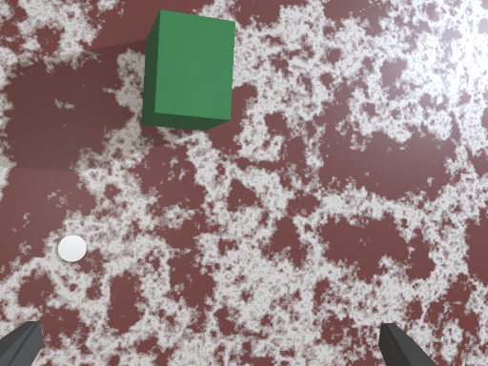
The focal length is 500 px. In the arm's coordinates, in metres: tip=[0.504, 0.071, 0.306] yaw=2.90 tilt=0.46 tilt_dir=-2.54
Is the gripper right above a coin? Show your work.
Coin: at (71, 248)
Going straight down, the gripper lands at: (123, 234)
Gap right in the picture ~ -0.043 m
Gap up in the picture ~ -0.011 m
Picture right, in the arm's axes = (cos(yaw), sin(yaw)) = (cos(2.90), sin(2.90)) = (-0.971, 0.239)
Picture up, in the arm's axes = (-sin(yaw), cos(yaw)) = (-0.239, -0.971)
Move = gap right * picture right + gap up * picture up = -0.043 * (-0.971, 0.239) + (-0.011) * (-0.239, -0.971) = (0.044, 0.000) m
New position = tip + move = (0.504, 0.071) + (0.044, 0.000) = (0.548, 0.071) m
Length of the move = sqrt(0.044**2 + 0.000**2) = 0.044 m
Lined up (within 0.02 m)? 0.044 >= 0.02, so no
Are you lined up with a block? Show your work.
Block: at (188, 71)
Going straight down, the gripper lands at: (123, 234)
Gap right in the picture ~ 0.039 m
Gap up in the picture ~ 0.127 m
Picture right, in the arm's axes = (cos(yaw), sin(yaw)) = (cos(2.90), sin(2.90)) = (-0.971, 0.239)
Picture up, in the arm's axes = (-sin(yaw), cos(yaw)) = (-0.239, -0.971)
Move = gap right * picture right + gap up * picture up = 0.039 * (-0.971, 0.239) + 0.127 * (-0.239, -0.971) = (-0.068, -0.114) m
New position = tip + move = (0.504, 0.071) + (-0.068, -0.114) = (0.436, -0.043) m
Length of the move = sqrt((-0.068)**2 + (-0.114)**2) = 0.133 m
Lined up (within 0.02 m)? 0.133 >= 0.02, so no
